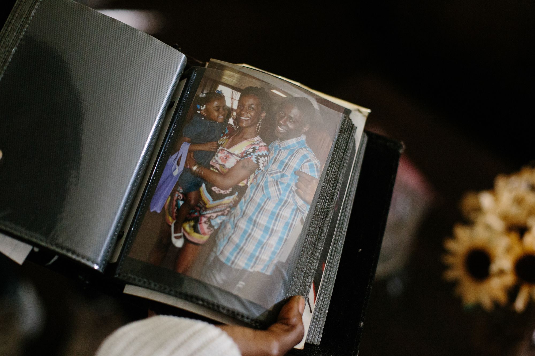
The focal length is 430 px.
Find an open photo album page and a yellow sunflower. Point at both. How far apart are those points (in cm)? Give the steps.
Open photo album page: pixel (236, 187), depth ≈ 29.0 cm
Yellow sunflower: pixel (478, 265), depth ≈ 43.4 cm
Offset in the image plane ≈ 25.1 cm
Depth offset = 43.4 − 29.0 = 14.4 cm
Distance = √(offset in the image plane² + depth offset²) = √(25.1² + 14.4²) = 28.9 cm
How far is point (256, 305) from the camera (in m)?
0.278
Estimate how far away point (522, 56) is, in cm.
54.3
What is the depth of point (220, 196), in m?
0.288
